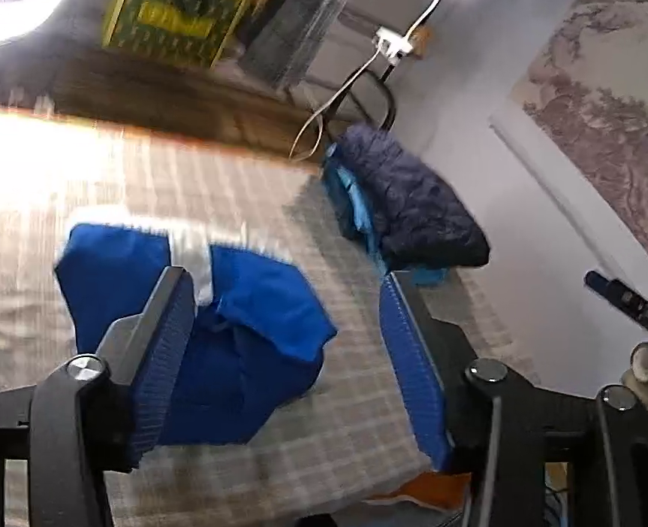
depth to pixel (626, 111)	1.191 meters
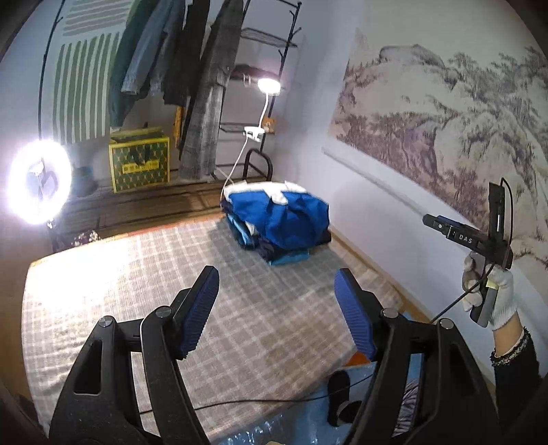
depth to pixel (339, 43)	1.080 meters
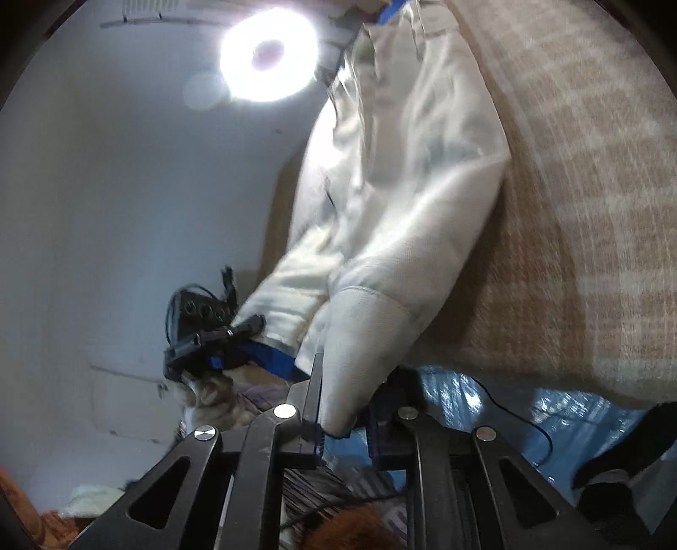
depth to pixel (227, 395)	0.304 meters
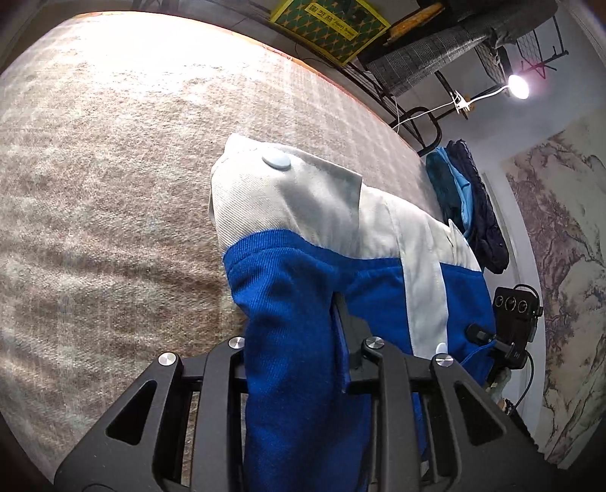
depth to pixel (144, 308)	0.096 meters
